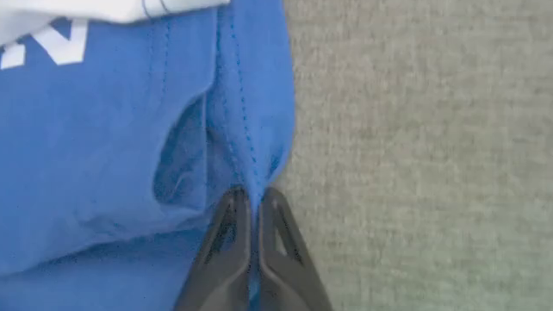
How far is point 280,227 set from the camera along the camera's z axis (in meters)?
0.091

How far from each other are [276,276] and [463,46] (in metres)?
0.063

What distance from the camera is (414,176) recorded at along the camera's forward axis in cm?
9.6

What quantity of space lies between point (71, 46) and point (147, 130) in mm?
35

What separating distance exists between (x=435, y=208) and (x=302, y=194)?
28mm

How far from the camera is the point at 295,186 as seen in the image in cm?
10.1

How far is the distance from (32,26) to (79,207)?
5.2 cm

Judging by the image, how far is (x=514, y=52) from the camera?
3.69 inches

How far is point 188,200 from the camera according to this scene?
9.8 cm

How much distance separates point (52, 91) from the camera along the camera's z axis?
0.109 metres

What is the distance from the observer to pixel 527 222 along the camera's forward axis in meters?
0.091

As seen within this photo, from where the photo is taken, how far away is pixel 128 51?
0.346ft

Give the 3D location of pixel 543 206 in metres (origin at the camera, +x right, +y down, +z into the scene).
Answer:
(0.054, 0.010, 0.091)

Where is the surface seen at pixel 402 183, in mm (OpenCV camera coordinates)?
(27, 6, 96)

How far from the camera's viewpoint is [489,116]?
3.69 inches

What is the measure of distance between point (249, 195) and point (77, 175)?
0.148ft

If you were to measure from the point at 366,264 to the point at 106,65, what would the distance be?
0.261 feet

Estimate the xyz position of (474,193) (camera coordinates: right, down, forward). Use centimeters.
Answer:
(4.1, 0.8, 9.3)
